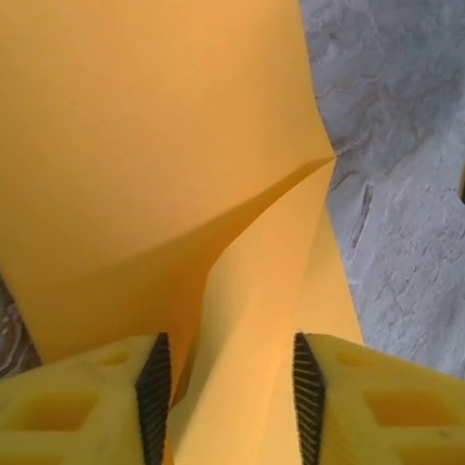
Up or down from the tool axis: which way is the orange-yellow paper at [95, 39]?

up

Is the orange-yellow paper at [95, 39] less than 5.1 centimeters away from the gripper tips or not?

no

